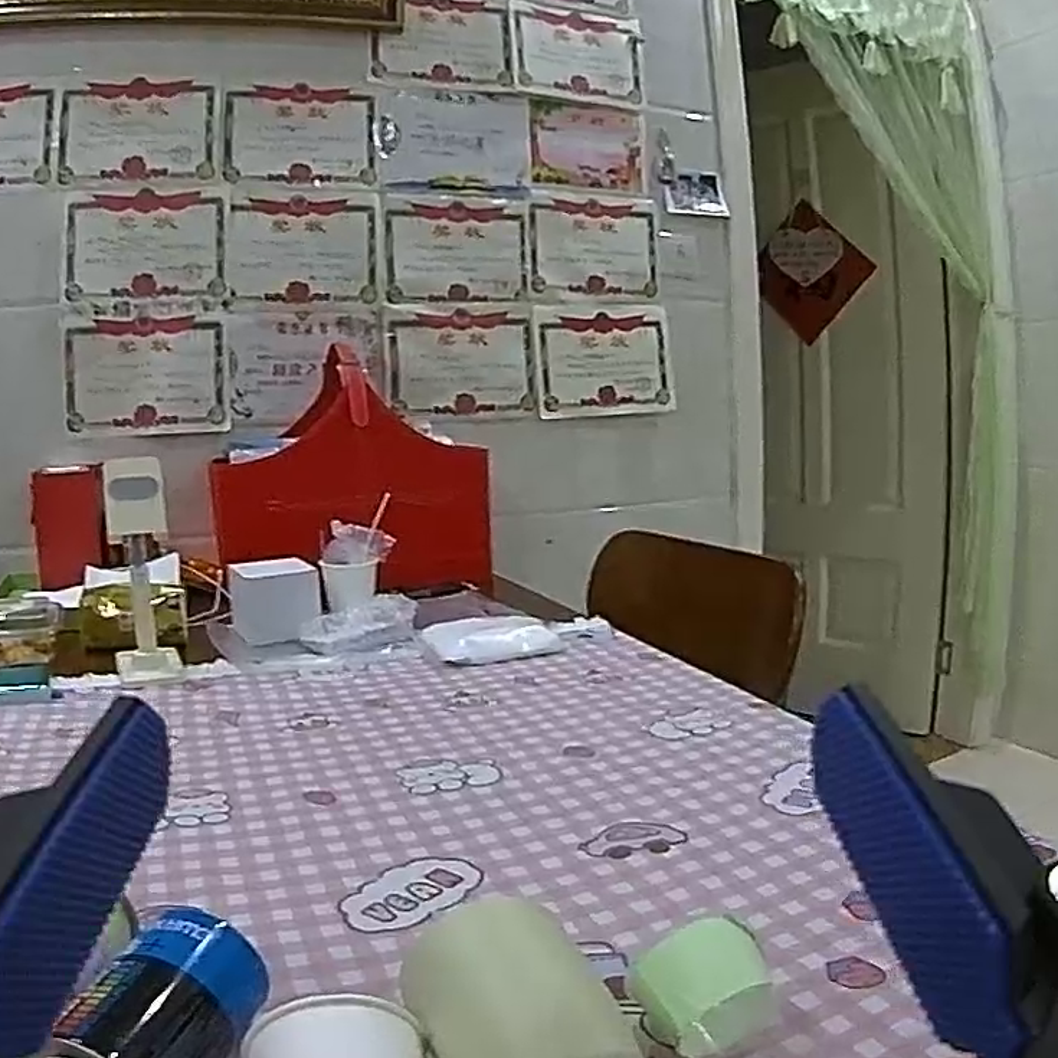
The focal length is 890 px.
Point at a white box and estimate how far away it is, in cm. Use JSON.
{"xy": [272, 600], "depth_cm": 103.8}
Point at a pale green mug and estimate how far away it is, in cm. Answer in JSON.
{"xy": [524, 1028], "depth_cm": 27.4}
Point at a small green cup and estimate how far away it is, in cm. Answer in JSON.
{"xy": [707, 982], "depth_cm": 31.4}
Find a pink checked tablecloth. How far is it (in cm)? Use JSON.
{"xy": [481, 795], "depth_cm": 61.7}
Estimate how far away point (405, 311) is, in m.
1.508
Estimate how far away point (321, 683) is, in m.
0.881
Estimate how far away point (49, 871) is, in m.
0.079
